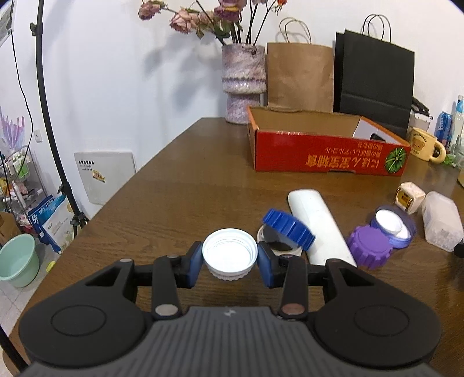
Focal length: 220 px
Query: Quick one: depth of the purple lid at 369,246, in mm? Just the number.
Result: 184
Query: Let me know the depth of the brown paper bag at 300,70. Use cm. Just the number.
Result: 53.8
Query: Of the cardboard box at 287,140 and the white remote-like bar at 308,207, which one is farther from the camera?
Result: cardboard box
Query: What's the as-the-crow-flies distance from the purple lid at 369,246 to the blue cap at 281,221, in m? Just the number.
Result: 0.103
